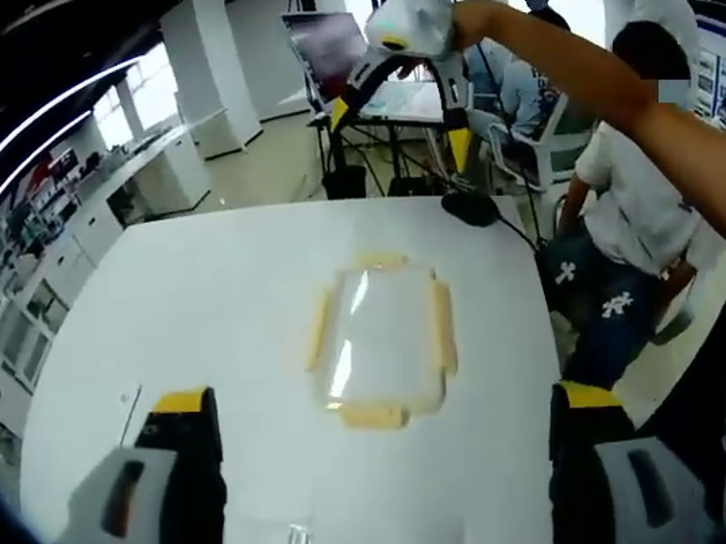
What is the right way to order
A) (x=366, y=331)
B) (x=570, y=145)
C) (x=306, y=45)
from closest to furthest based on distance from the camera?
(x=366, y=331) → (x=306, y=45) → (x=570, y=145)

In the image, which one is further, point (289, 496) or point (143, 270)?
point (143, 270)

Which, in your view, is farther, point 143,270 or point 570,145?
point 570,145

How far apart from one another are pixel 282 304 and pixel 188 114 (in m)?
4.267

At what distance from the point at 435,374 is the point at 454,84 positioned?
301 mm

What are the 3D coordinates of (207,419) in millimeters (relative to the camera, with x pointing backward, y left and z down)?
(-79, 55, 52)

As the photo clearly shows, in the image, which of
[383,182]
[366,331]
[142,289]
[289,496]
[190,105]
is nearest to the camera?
[289,496]

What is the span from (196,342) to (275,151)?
316.1cm

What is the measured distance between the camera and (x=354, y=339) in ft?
1.091

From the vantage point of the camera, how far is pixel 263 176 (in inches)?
101.99

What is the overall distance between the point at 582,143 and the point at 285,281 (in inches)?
54.71

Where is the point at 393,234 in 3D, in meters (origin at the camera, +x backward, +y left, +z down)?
(-0.449, -0.048, -0.060)

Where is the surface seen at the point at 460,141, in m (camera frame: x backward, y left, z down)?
(-0.250, -0.096, -0.130)

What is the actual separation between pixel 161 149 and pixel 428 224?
270.8cm

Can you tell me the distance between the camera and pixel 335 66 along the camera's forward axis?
51.4 cm

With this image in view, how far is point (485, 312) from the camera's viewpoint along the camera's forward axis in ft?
1.050

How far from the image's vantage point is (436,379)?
0.276 metres

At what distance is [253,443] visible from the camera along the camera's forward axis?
0.260m

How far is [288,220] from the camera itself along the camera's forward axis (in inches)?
21.26

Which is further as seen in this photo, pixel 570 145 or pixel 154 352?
pixel 570 145

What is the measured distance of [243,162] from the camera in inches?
120.66

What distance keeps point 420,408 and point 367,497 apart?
0.108 meters

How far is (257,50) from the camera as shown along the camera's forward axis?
10.939 ft
